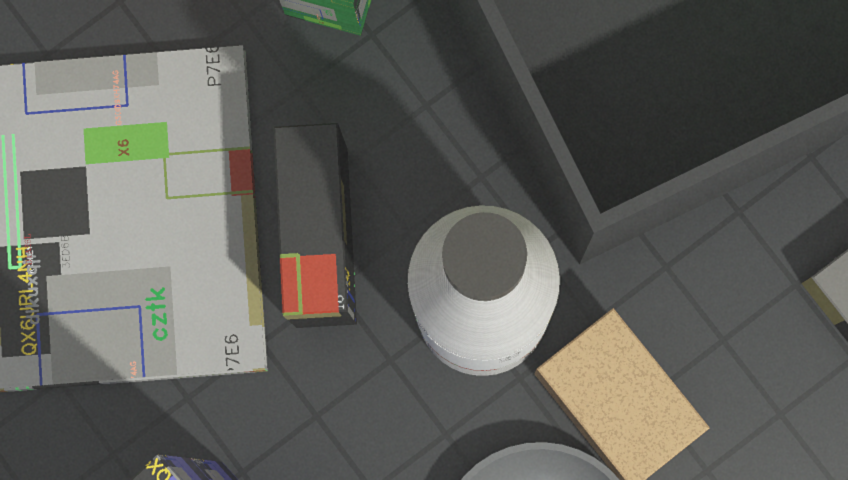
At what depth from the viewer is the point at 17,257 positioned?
966mm

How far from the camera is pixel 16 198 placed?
38.18 inches

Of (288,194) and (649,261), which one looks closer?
(288,194)

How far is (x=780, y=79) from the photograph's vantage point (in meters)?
0.977

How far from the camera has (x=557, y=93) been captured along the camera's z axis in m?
0.979

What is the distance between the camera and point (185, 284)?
0.963 m

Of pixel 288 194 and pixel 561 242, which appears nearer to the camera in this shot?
pixel 288 194

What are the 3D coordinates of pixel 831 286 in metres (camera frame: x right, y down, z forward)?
(0.181, 0.021, 0.938)

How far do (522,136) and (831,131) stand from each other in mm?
136

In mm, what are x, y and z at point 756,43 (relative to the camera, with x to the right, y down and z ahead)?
(154, -91, 979)

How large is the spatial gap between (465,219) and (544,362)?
0.237 meters

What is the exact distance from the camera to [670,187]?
2.803 feet

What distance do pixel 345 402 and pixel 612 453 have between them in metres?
0.129

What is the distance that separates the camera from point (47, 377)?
96.0 cm

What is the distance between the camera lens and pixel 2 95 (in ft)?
3.201

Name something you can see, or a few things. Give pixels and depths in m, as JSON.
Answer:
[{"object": "box", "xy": [315, 225], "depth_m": 0.905}]

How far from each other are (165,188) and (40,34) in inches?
3.85
